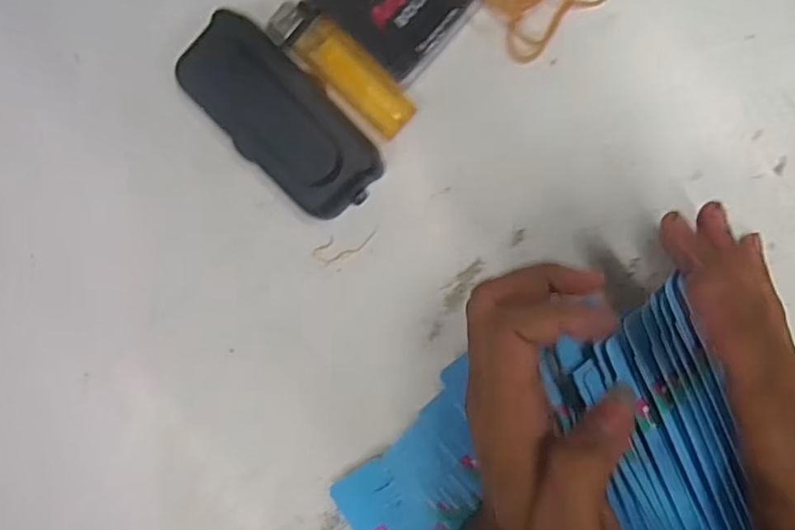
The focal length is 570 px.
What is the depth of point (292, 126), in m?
0.272
